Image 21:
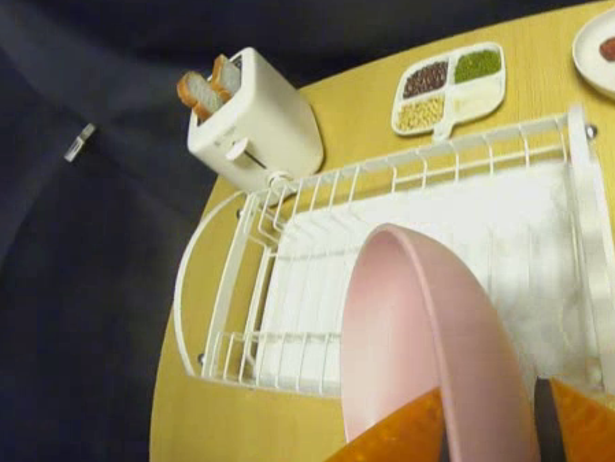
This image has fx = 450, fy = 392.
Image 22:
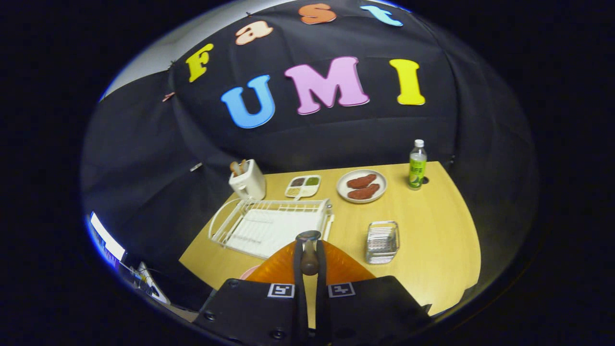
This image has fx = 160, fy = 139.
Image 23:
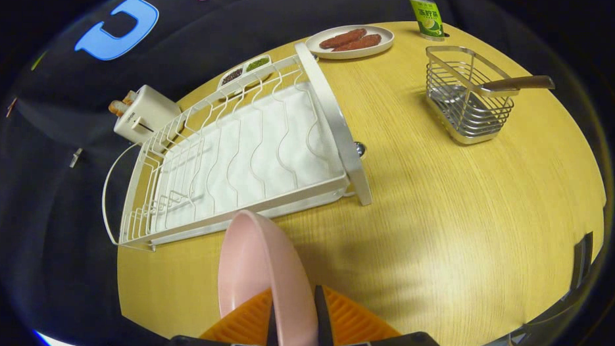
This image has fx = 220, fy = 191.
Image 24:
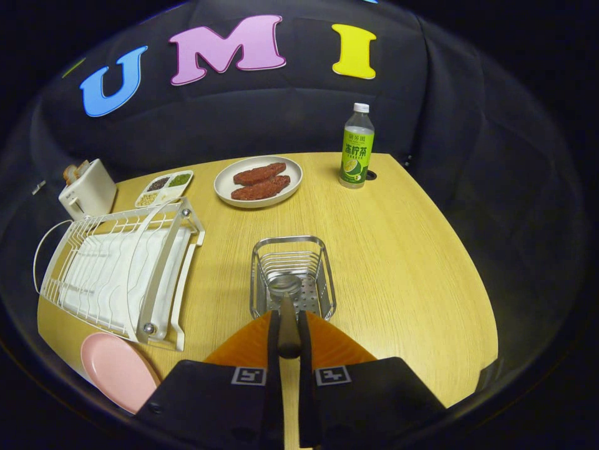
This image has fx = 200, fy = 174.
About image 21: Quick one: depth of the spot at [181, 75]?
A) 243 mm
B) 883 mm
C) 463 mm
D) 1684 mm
B) 883 mm

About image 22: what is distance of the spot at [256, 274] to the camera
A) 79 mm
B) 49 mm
A) 79 mm

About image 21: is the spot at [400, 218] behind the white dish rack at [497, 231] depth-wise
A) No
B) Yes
B) Yes

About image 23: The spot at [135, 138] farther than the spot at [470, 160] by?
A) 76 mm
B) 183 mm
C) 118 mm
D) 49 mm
B) 183 mm

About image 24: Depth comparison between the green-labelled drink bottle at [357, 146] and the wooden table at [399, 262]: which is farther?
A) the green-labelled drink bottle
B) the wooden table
A) the green-labelled drink bottle

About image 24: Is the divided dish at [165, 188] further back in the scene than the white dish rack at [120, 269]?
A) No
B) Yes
B) Yes

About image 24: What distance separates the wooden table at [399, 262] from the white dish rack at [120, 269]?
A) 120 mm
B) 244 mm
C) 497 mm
C) 497 mm

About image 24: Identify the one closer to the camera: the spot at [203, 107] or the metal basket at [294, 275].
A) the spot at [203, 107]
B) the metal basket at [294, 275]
B) the metal basket at [294, 275]

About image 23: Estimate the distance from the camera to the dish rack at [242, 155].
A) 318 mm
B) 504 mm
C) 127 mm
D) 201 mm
A) 318 mm

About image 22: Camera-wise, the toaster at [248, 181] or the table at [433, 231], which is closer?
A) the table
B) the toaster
A) the table

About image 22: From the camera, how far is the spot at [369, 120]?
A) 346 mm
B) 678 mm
B) 678 mm

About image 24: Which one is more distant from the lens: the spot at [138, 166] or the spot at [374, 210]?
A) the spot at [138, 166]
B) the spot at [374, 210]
A) the spot at [138, 166]

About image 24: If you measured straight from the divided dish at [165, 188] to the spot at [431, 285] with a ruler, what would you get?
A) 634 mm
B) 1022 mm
A) 634 mm

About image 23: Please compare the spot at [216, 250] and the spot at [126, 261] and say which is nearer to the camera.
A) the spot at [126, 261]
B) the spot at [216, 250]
B) the spot at [216, 250]

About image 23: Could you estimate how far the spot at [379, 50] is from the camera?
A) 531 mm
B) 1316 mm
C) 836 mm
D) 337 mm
D) 337 mm

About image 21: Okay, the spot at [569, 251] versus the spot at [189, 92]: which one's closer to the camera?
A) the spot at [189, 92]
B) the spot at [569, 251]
B) the spot at [569, 251]

